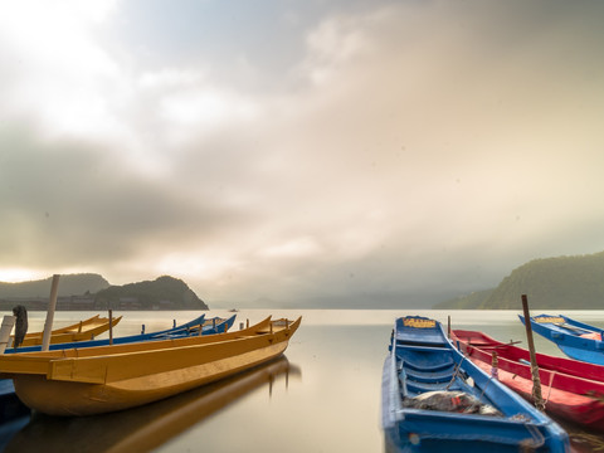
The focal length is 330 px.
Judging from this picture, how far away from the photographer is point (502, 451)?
4703 mm

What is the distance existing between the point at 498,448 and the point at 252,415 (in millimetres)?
8220

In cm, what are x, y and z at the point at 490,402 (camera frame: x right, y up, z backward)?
(425, -404, -735)

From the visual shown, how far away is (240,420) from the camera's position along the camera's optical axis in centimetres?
1023

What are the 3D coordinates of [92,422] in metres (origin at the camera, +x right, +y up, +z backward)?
(-5.83, -5.53, -9.02)

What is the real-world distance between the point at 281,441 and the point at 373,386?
8464mm

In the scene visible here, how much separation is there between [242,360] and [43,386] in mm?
8800

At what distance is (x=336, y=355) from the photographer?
27592 millimetres

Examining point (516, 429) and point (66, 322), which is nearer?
point (516, 429)

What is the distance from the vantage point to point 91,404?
868cm

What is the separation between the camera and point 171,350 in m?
10.7

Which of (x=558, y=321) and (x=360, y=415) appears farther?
(x=558, y=321)

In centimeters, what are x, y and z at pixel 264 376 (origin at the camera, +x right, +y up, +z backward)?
(-197, -813, -1722)

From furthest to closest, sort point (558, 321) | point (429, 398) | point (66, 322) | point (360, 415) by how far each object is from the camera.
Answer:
point (66, 322), point (558, 321), point (360, 415), point (429, 398)

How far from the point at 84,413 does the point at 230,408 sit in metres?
4.51

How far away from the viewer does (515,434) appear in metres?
4.63

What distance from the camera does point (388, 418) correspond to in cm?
540

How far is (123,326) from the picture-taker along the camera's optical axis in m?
63.5

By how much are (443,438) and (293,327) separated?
19246 mm

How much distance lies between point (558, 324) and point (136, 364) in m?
22.5

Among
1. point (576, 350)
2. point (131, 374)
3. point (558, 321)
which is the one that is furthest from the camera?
point (558, 321)

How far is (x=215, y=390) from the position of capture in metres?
13.6

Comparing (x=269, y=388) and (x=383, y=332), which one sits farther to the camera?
(x=383, y=332)
